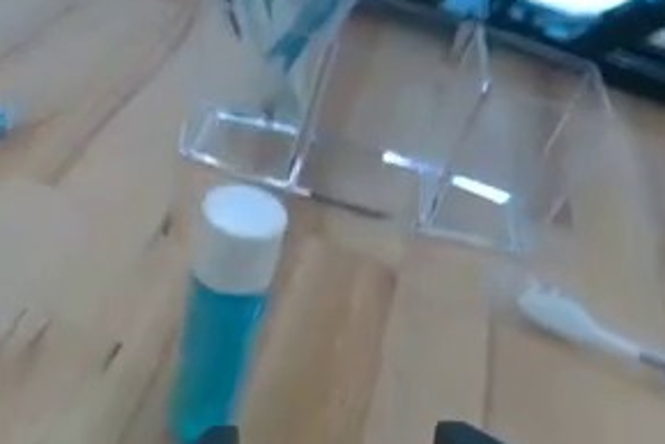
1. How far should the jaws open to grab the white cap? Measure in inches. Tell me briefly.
About 0.9 inches.
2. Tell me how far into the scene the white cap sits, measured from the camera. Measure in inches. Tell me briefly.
Depth: 7.6 inches.
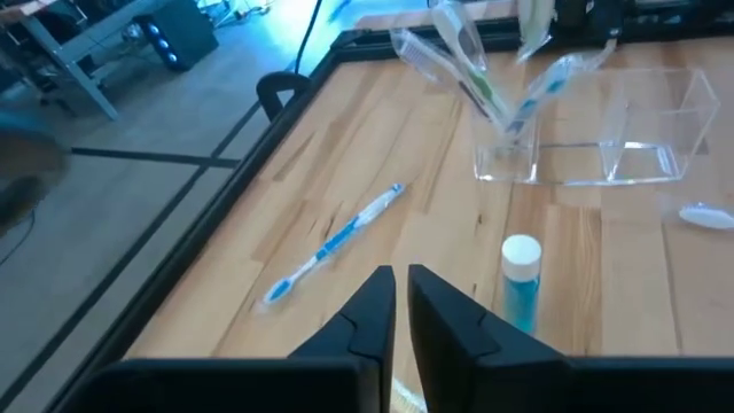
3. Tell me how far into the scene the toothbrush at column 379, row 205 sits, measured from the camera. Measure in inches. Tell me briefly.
Depth: 15.4 inches.
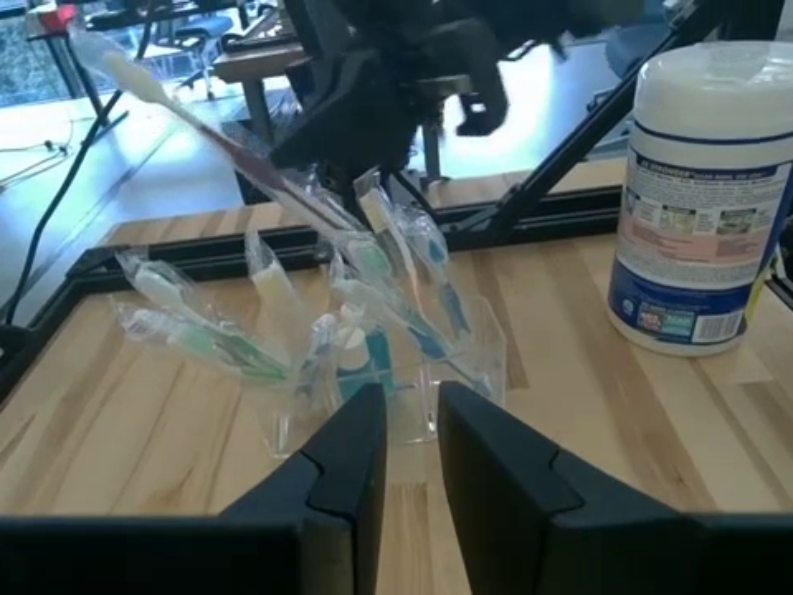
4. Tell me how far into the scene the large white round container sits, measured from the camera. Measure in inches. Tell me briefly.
Depth: 12.2 inches.
